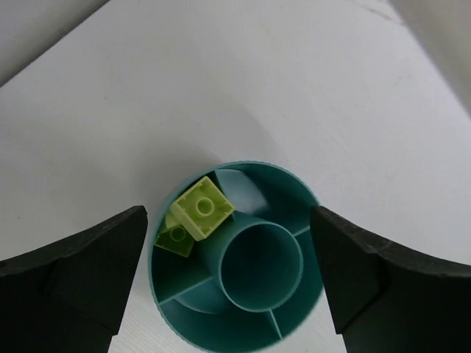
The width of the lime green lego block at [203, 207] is 3.5 centimeters.
